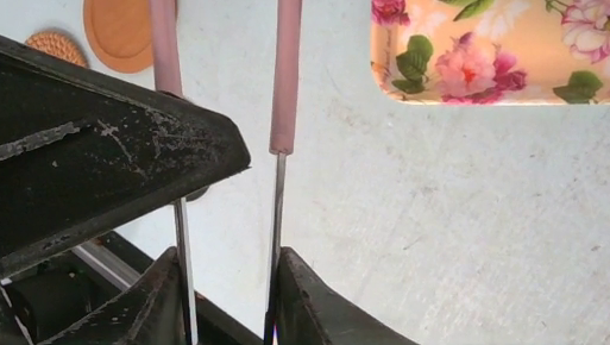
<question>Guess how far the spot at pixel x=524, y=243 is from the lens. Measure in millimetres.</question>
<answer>around 281mm</answer>
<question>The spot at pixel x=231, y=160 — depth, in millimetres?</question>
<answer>around 115mm</answer>
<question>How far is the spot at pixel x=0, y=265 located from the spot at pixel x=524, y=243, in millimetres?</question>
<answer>around 255mm</answer>
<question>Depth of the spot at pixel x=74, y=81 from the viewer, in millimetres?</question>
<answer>around 104mm</answer>
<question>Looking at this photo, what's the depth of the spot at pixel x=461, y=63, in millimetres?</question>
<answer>around 282mm</answer>
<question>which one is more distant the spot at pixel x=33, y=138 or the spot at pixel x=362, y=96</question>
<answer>the spot at pixel x=362, y=96</answer>
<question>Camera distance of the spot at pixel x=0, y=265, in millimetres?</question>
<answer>around 95mm</answer>
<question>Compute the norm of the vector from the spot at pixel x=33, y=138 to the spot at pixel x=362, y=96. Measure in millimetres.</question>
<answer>around 229mm</answer>
